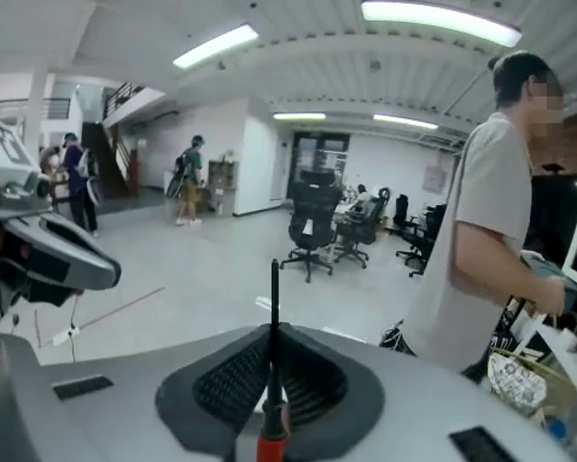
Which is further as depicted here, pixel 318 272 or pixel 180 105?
pixel 180 105

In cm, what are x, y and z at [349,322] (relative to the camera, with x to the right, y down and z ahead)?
(52.2, 77.2, 140.9)

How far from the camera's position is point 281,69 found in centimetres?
225.6

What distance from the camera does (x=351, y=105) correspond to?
3.123 m

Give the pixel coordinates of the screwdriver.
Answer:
(269, 413)

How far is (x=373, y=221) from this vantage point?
2327 millimetres

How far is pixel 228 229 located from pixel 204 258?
111.4 centimetres

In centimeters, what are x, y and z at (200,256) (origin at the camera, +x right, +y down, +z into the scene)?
(-107.9, 31.2, 209.1)

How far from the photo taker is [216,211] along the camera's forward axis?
3.980 meters

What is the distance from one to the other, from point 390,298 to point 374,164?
390.5cm

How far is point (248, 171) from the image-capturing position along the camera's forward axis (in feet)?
12.703

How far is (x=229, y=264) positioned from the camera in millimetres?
2026

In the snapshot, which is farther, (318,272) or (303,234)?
(318,272)

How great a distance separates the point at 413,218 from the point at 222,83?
208.82 inches

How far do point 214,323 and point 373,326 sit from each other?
129.7 cm

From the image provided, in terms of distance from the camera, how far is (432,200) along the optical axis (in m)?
4.058

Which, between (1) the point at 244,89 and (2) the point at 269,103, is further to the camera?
(2) the point at 269,103

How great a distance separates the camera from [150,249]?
197.9 centimetres
